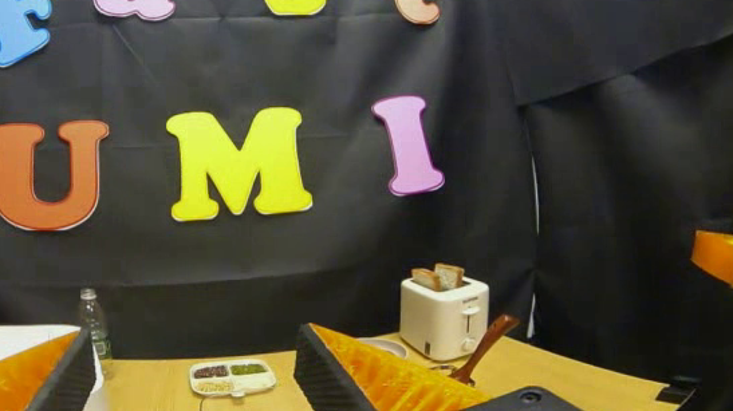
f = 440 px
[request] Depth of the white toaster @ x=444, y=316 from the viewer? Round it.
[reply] About 31 inches
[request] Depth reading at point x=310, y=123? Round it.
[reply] About 43 inches
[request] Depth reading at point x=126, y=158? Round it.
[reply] About 35 inches
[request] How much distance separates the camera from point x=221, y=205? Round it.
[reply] About 39 inches
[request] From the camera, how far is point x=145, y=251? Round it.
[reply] About 36 inches
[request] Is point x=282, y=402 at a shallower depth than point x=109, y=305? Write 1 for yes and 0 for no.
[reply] 1
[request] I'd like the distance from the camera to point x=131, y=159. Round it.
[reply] About 35 inches
